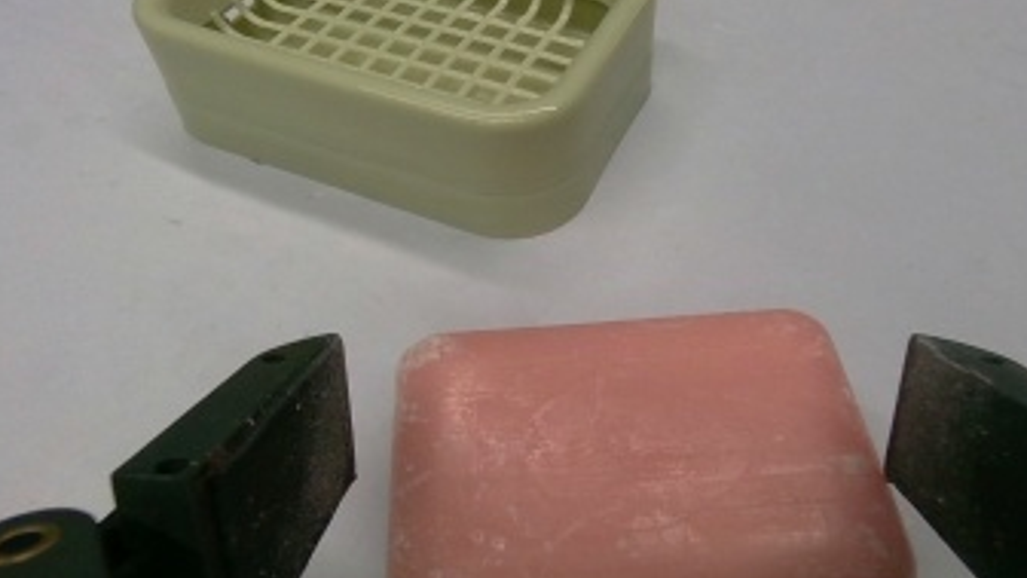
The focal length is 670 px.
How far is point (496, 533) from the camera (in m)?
0.090
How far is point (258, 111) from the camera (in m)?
0.162
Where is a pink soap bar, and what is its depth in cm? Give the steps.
Pixel: (643, 506)
Endpoints: (393, 507), (877, 470)
Size in pixels = √((877 − 393)² + (507 − 470)²) = 485 px
Real size ≈ 6.6 cm
Distance = focal length × real size ÷ size in pixels = 670 × 6.6 ÷ 485 = 9.1 cm
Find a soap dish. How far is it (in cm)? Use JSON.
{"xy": [377, 117], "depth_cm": 14.8}
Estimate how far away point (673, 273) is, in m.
0.158
